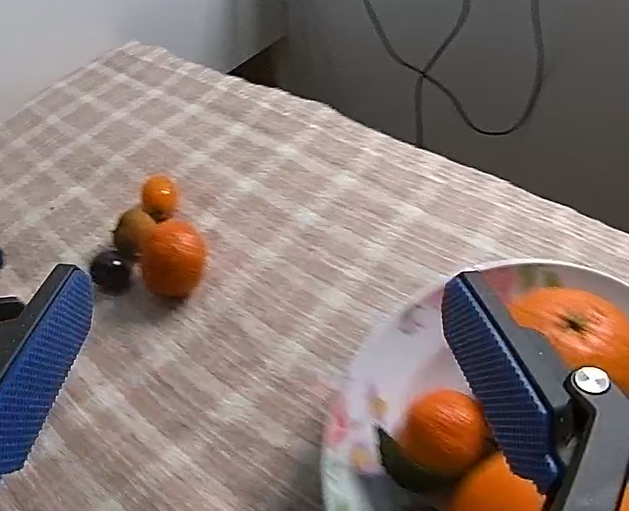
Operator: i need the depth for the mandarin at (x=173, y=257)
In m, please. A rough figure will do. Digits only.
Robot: 0.25
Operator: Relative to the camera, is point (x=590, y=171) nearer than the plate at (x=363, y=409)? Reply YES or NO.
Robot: NO.
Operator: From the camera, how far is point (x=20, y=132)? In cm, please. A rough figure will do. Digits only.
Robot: 38
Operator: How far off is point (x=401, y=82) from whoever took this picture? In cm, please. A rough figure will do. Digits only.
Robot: 62
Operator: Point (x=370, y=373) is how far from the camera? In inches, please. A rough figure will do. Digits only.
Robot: 8
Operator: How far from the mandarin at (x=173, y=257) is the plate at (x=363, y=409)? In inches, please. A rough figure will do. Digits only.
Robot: 5
